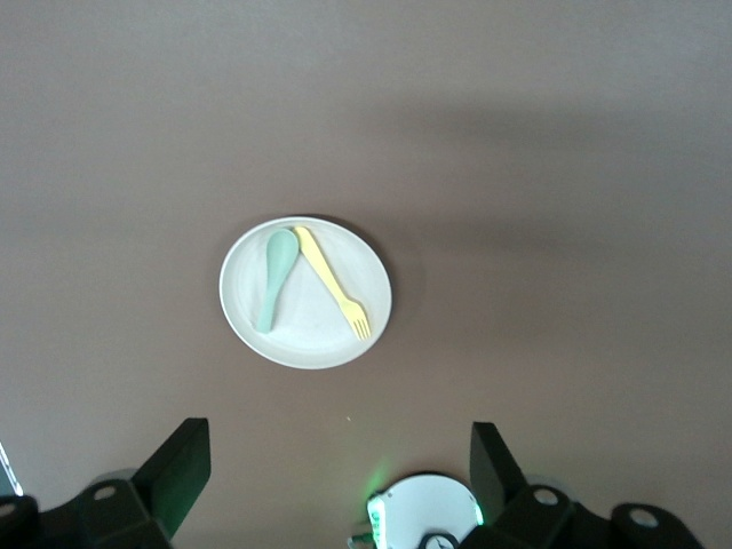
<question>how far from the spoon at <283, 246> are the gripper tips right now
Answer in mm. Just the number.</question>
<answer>361</answer>
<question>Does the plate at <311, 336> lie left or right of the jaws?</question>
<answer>left</answer>
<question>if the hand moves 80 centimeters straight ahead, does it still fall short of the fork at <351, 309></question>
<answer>no</answer>
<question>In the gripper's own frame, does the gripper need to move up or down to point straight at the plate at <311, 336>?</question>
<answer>down</answer>
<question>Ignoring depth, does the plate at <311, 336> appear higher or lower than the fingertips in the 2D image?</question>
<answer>higher</answer>
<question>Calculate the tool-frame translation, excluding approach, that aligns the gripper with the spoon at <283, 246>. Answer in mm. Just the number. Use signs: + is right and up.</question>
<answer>(-88, 70)</answer>
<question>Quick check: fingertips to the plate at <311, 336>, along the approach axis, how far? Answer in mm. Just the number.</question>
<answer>396</answer>
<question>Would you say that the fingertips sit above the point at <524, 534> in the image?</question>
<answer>yes</answer>
